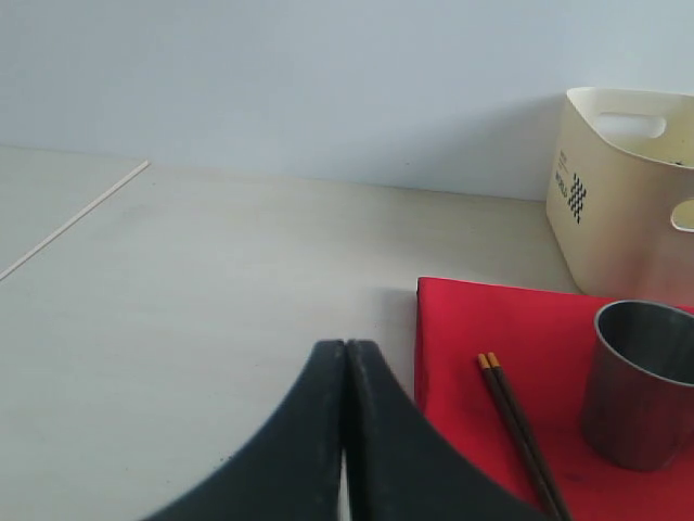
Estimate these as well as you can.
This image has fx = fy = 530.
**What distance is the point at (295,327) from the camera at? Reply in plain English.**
The camera is separated from the point at (295,327) by 41.8 centimeters.

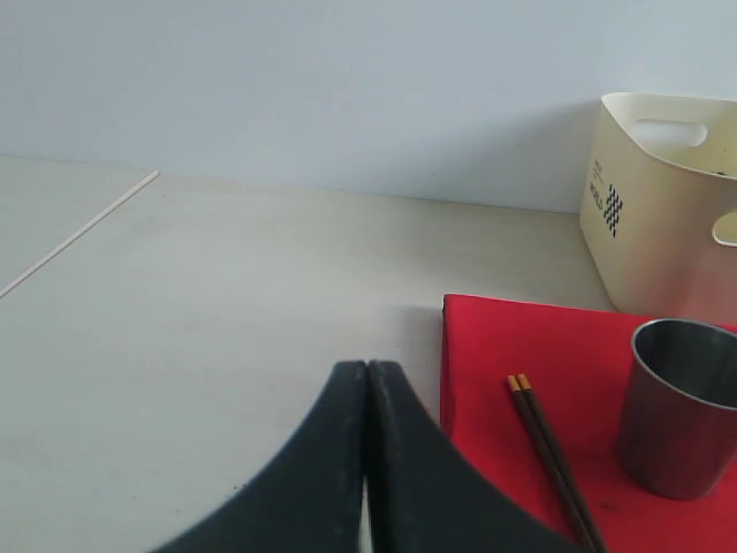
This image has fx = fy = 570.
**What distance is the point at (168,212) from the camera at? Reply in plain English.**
The camera is separated from the point at (168,212) by 59.0 centimeters.

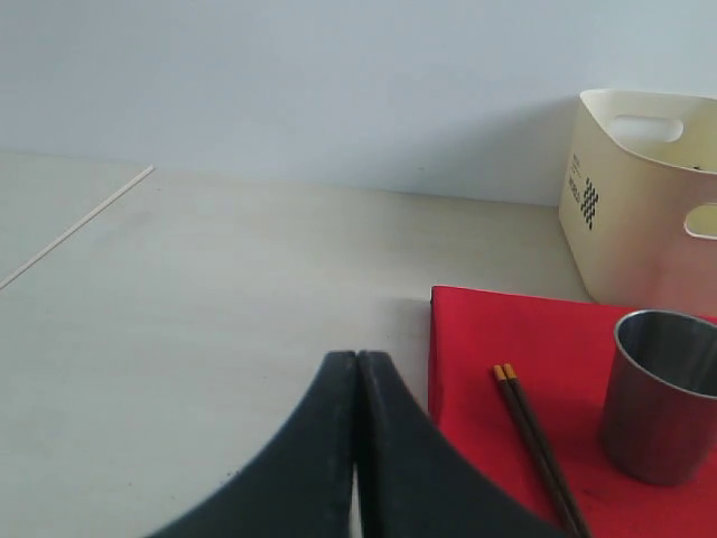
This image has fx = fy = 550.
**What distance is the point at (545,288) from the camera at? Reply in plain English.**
The camera is separated from the point at (545,288) by 49.3 centimeters.

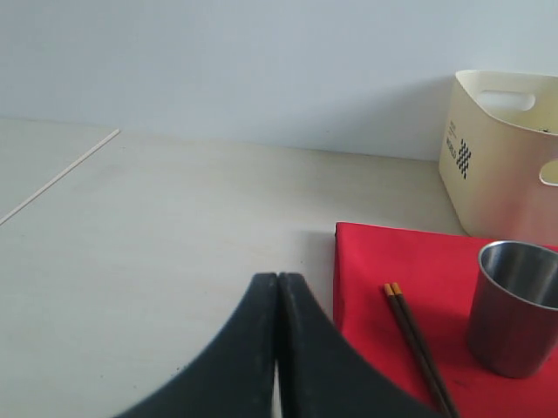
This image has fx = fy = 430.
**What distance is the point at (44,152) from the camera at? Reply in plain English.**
The camera is separated from the point at (44,152) by 59.8 centimeters.

